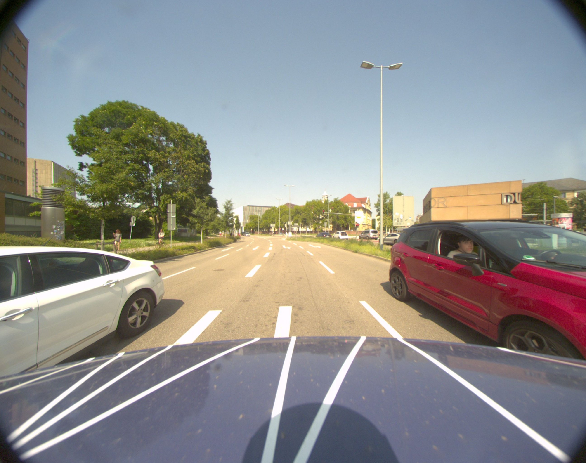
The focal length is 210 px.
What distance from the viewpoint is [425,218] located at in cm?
3765

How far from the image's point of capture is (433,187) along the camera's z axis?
29190 mm

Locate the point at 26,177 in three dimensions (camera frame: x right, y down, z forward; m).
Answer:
(-50.14, -10.53, 38.52)

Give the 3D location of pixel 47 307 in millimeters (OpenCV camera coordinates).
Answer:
(-2546, 755, 2122)

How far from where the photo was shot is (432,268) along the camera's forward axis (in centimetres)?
319

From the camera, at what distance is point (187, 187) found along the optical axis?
30.8m

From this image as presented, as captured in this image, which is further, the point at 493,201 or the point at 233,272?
the point at 493,201

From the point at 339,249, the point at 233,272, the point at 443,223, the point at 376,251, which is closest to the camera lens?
the point at 233,272

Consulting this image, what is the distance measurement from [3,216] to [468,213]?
48783 millimetres

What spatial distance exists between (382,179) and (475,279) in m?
11.9

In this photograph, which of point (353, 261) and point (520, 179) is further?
point (520, 179)

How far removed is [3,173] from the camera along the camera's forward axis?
3364 centimetres

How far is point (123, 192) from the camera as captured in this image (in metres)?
9.78

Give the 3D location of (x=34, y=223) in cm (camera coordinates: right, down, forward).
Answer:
(-2649, -101, 2095)

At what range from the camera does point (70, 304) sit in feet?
7.55

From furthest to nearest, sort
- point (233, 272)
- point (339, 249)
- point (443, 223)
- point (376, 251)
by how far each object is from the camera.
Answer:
point (443, 223) → point (339, 249) → point (376, 251) → point (233, 272)

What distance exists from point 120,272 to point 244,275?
204 inches

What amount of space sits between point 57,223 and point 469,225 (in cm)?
4389

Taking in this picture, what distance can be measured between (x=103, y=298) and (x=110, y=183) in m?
9.22

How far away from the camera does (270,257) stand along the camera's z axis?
545 inches

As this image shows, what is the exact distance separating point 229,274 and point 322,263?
4.52 meters

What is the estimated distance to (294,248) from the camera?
66.0 feet
